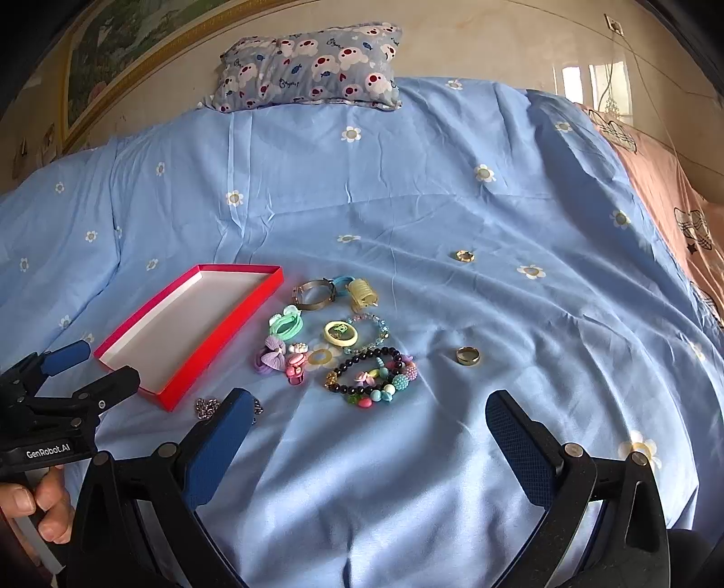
Q1. how far away is point column 281, row 216 from the camera in this shot
Roughly is fine. Tell me briefly.
A1. Estimated at 24 inches.

Q2. How far away from the viewer does point column 381, row 304 sit? Roughly is fine. Tell me briefly.
A2. It's roughly 13 inches from the lens.

Q3. Estimate depth: point column 253, row 104. Roughly is fine. Tell me briefly.
A3. Roughly 22 inches.

Q4. For this image, determine the depth of point column 143, row 277. Roughly is fine. Tell me briefly.
A4. It's about 22 inches away.

